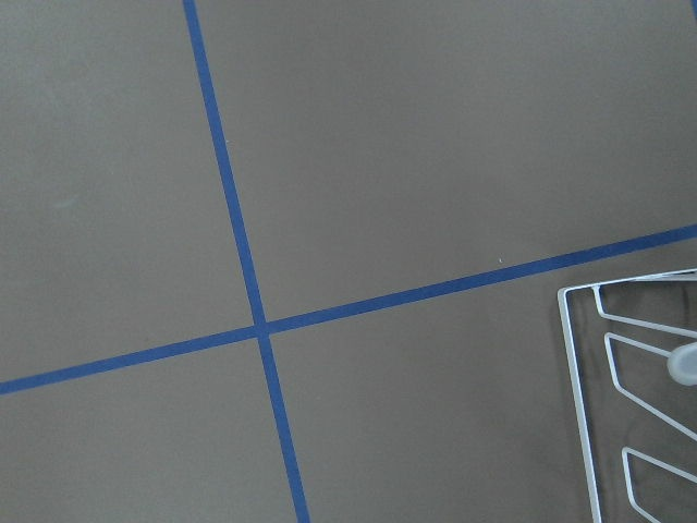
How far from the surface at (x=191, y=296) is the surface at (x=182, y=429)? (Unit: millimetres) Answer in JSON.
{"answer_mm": 111}
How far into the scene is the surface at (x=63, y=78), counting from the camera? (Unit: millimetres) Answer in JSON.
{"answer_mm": 437}
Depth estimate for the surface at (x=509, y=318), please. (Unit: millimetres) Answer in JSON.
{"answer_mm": 404}
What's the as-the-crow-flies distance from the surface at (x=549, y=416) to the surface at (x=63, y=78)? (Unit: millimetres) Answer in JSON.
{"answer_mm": 495}
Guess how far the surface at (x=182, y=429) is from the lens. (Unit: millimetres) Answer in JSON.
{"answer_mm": 422}
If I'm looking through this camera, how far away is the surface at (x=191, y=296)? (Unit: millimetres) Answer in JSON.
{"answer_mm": 424}
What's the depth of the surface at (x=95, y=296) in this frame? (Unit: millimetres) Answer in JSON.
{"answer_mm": 430}
